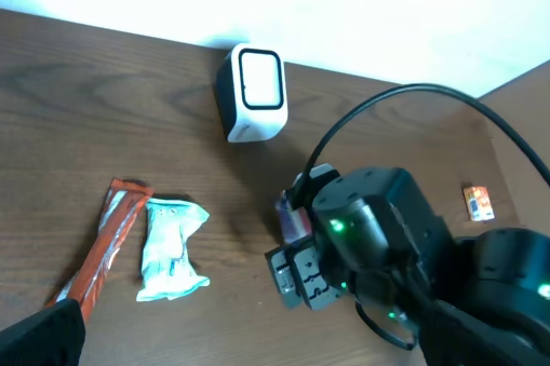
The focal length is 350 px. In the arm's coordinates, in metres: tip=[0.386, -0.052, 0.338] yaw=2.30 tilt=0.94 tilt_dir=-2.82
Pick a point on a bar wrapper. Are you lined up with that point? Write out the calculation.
Bar wrapper: at (130, 194)
Spot straight below the gripper: (94, 328)
Error right in the image ≈ 0.013 m
Error up in the image ≈ 0.148 m
Image right, in the arm's axes = (cos(yaw), sin(yaw)) = (cos(2.30), sin(2.30)) = (-0.666, 0.746)
Image up, in the arm's axes = (-sin(yaw), cos(yaw)) = (-0.746, -0.666)
Move = error right · image right + error up · image up = 0.013 · (-0.666, 0.746) + 0.148 · (-0.746, -0.666) = (-0.119, -0.089) m
Goal = tip + move = (0.386, -0.052) + (-0.119, -0.089) = (0.267, -0.141) m
Length of the move = √((-0.119)² + (-0.089)²) = 0.149 m
Lined up (within 0.02 m)? 0.149 ≥ 0.02, so no
